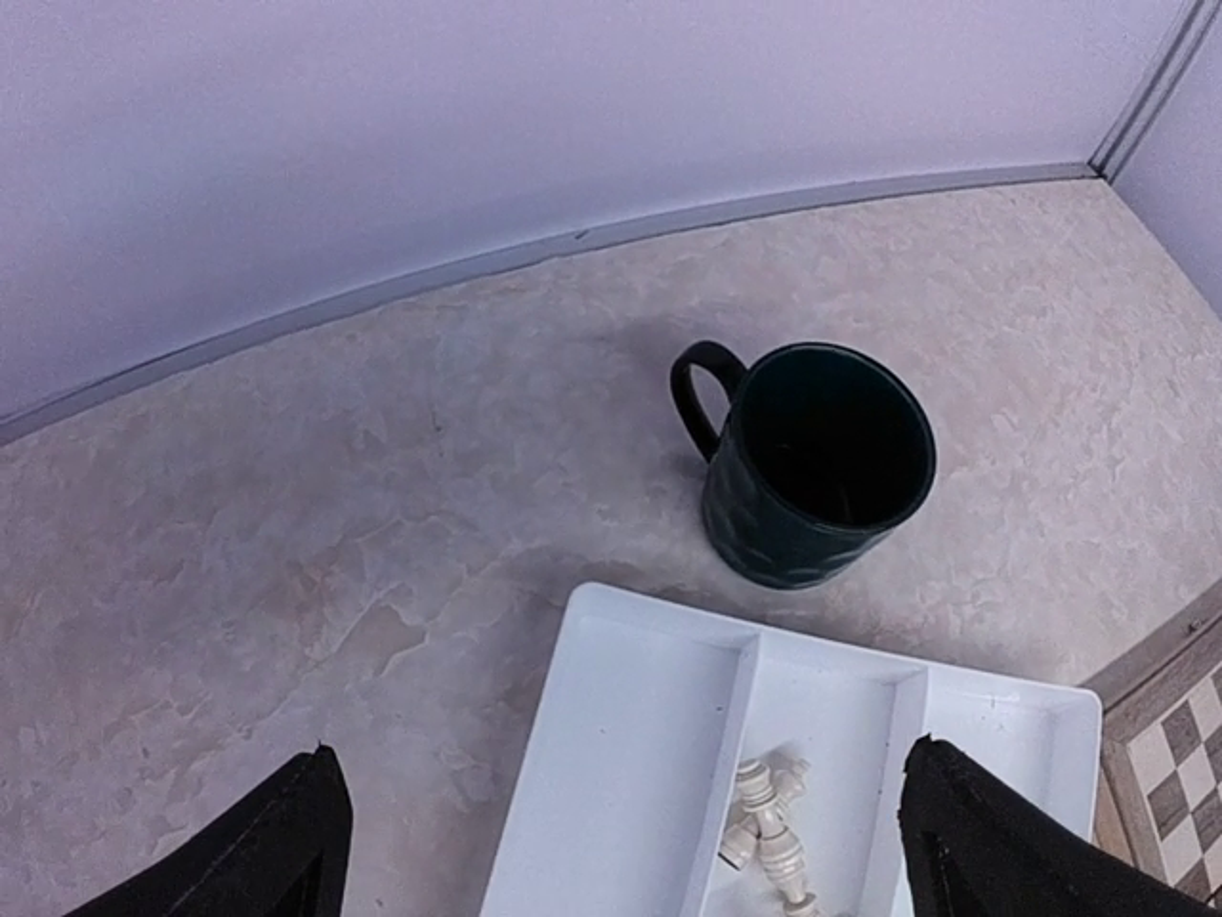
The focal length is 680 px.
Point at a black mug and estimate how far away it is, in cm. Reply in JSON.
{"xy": [821, 457], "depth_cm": 32.5}
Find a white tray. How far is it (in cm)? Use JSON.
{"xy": [663, 692], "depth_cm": 28.4}
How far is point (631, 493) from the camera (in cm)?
33.4
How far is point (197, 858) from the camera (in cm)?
6.0
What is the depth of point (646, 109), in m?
0.377
